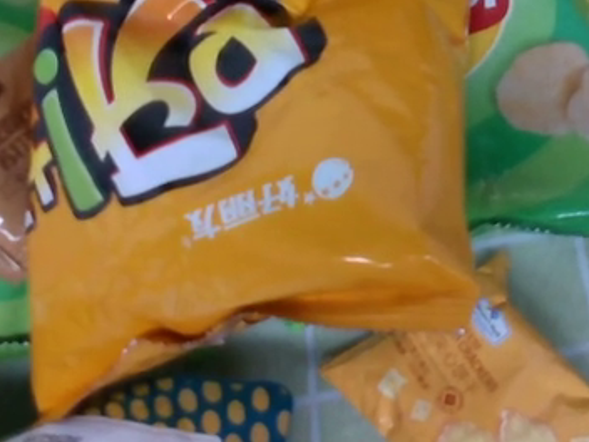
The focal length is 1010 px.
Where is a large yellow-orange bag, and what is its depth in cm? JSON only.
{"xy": [250, 66], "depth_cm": 26.9}
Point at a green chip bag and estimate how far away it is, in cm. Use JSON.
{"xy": [569, 158], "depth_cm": 31.3}
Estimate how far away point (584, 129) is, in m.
0.315
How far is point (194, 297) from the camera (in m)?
0.250
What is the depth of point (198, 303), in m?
0.249
